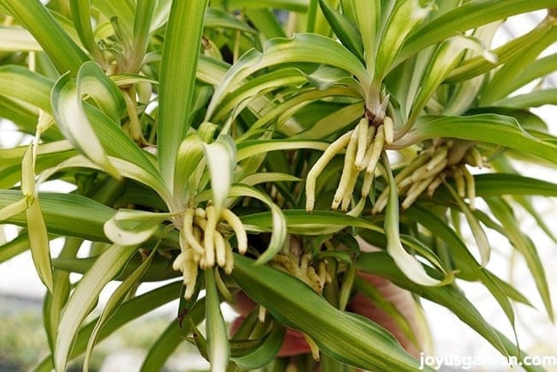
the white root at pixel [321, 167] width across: 4 millimetres
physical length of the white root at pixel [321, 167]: 38 millimetres
